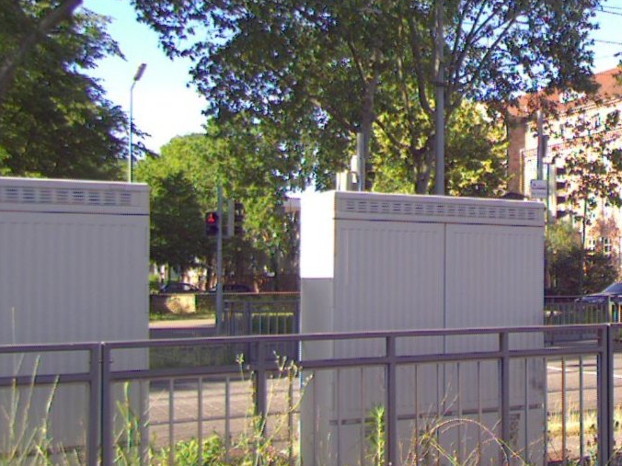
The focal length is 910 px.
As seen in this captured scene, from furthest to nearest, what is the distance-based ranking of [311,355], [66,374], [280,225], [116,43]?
[280,225] > [116,43] > [311,355] > [66,374]

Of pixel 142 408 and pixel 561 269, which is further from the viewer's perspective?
pixel 561 269

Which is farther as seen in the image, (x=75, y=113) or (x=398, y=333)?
(x=75, y=113)

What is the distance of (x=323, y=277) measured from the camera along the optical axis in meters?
4.91

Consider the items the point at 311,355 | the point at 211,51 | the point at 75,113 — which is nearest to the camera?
the point at 311,355

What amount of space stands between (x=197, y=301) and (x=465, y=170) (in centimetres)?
1378

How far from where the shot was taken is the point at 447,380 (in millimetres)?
5018

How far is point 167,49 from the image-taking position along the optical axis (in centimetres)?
2268

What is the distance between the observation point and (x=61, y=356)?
14.6 ft

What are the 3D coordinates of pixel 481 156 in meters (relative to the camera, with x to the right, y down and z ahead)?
(8.29, -3.57, 43.44)

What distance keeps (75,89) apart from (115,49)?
282cm

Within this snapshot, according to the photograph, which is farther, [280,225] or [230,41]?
[280,225]

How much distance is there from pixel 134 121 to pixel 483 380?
37.5 m

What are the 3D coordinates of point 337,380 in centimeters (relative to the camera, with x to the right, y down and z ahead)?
(15, 76, 491)

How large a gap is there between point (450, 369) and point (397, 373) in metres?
0.32

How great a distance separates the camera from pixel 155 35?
73.2 feet

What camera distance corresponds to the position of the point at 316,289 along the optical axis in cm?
497

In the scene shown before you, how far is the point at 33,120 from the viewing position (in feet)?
147

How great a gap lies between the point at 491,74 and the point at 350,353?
28.2m

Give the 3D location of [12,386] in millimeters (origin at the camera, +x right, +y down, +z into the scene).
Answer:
(-1309, 666, 4353)

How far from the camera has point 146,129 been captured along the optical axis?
4146 cm

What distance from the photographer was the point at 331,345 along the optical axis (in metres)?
4.94

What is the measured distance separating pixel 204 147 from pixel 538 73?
146 ft
